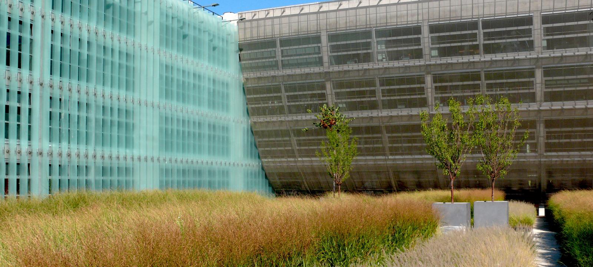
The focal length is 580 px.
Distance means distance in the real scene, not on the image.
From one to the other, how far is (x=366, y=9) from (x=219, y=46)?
404 inches

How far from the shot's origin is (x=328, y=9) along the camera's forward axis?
38500 mm

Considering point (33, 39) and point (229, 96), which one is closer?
point (33, 39)

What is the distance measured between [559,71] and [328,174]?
54.6ft

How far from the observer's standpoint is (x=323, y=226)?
1144 cm

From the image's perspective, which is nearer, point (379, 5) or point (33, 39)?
point (33, 39)

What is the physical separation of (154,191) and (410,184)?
24289mm

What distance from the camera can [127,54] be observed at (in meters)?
31.6

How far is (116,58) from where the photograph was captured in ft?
100

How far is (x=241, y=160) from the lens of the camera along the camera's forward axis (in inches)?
1655

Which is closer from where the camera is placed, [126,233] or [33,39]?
[126,233]

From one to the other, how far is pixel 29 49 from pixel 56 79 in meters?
1.88

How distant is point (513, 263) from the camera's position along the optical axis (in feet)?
31.3

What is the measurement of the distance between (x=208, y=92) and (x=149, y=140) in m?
6.89

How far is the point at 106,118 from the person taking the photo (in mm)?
29906

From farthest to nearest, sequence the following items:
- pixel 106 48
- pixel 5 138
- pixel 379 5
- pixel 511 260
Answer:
pixel 379 5, pixel 106 48, pixel 5 138, pixel 511 260

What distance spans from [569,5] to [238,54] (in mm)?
21554

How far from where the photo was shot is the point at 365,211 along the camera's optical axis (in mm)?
13828

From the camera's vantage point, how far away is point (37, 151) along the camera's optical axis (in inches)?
1008

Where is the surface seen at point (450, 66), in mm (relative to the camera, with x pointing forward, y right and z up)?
(36656, 9727, 4212)

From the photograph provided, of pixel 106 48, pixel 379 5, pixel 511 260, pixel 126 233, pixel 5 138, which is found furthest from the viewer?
pixel 379 5

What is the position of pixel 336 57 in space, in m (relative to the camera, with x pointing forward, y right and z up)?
(38.56, 2.65, 5.07)

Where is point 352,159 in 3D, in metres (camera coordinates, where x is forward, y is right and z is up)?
(40.81, 3.96, -1.84)
